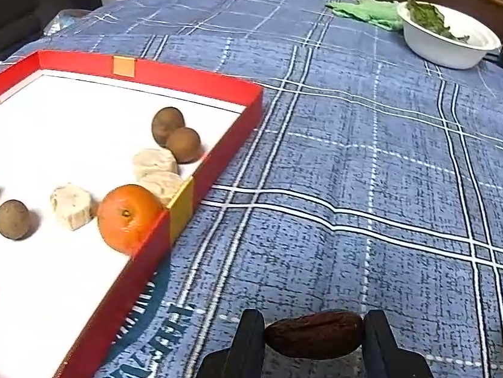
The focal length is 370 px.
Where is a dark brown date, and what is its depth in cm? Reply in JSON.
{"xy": [328, 334], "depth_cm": 11.4}
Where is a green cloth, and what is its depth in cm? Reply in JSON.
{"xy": [372, 11], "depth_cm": 52.3}
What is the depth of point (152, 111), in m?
0.264
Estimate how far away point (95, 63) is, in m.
0.278
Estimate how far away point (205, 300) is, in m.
0.170
